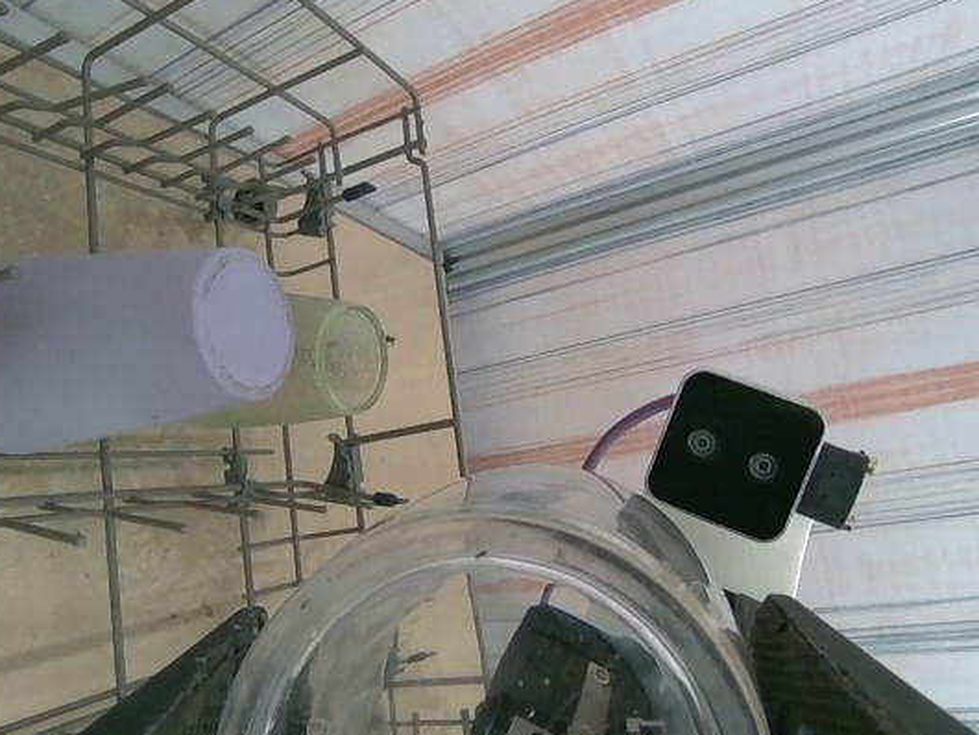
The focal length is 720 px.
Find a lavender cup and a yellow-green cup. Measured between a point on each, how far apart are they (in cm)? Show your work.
Lavender cup: at (102, 348), depth ≈ 26.3 cm
Yellow-green cup: at (337, 362), depth ≈ 36.0 cm
Difference across the image ≈ 6.5 cm
Depth difference = 36.0 − 26.3 = 9.7 cm
Total distance = √(difference across the image² + depth difference²) = √(6.5² + 9.7²) = 11.7 cm
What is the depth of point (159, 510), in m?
0.427
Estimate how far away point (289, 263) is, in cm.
58.4
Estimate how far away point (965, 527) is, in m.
0.647
